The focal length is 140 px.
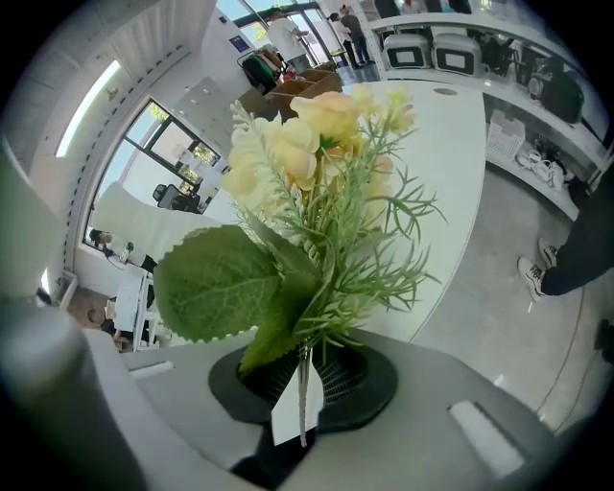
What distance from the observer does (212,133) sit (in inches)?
77.82

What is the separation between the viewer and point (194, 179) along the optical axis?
2632mm

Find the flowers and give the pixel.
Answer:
[326, 173]

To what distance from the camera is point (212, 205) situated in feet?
1.354

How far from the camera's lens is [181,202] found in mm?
2146

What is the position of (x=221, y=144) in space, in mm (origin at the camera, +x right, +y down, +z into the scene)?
(-1656, -2022, 2190)

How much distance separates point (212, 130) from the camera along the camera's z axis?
1944 mm

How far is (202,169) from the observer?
223.1 centimetres

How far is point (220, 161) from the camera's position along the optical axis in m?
2.584

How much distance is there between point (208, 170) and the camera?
7.572 feet

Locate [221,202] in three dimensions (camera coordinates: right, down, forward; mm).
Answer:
(-264, -142, 396)
